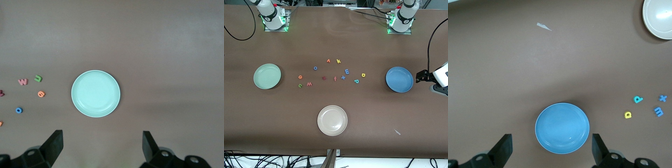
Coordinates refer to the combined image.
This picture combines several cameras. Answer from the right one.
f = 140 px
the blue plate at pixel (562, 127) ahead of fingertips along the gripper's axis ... 336 millimeters
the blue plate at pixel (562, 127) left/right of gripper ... right
